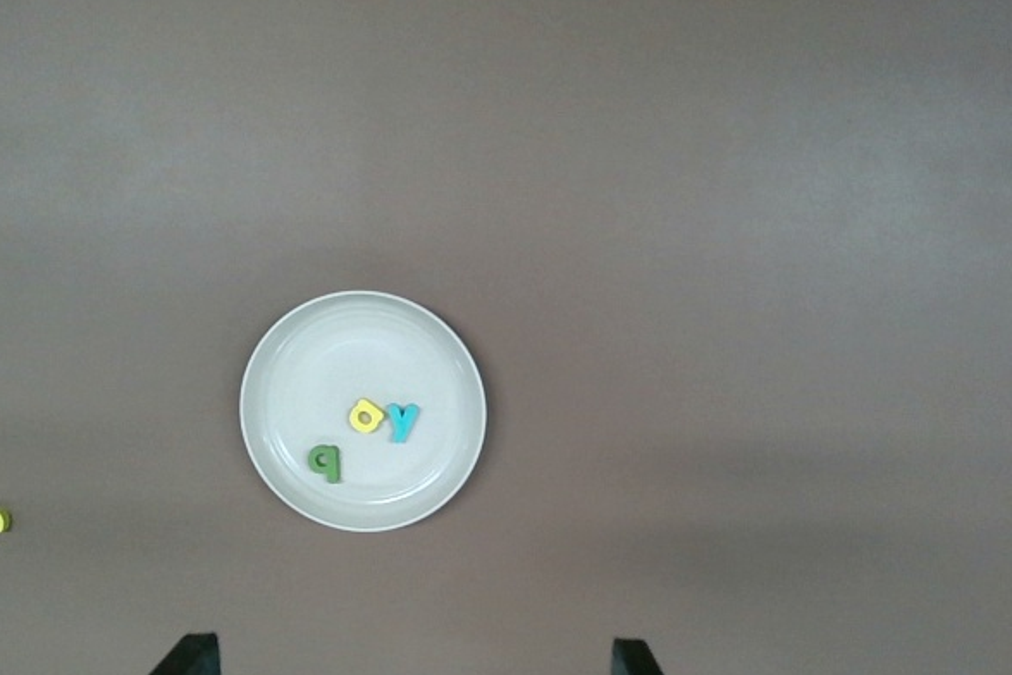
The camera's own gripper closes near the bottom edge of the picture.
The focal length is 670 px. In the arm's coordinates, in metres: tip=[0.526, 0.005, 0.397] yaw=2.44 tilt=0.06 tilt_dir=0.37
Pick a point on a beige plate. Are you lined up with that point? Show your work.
Beige plate: at (362, 341)
Where the gripper would land: (460, 404)
Error right in the image ≈ -0.080 m
Error up in the image ≈ 0.051 m
Image right, in the arm's axes = (cos(yaw), sin(yaw)) = (cos(2.44), sin(2.44)) = (-0.764, 0.645)
Image up, in the arm's axes = (-sin(yaw), cos(yaw)) = (-0.645, -0.764)
Move = error right × image right + error up × image up = -0.080 × (-0.764, 0.645) + 0.051 × (-0.645, -0.764) = (0.028, -0.091) m
New position = tip + move = (0.526, 0.005) + (0.028, -0.091) = (0.554, -0.086) m
Distance to move = √(0.028² + (-0.091)²) = 0.095 m
Lined up (within 0.02 m)? 0.095 ≥ 0.02, so no
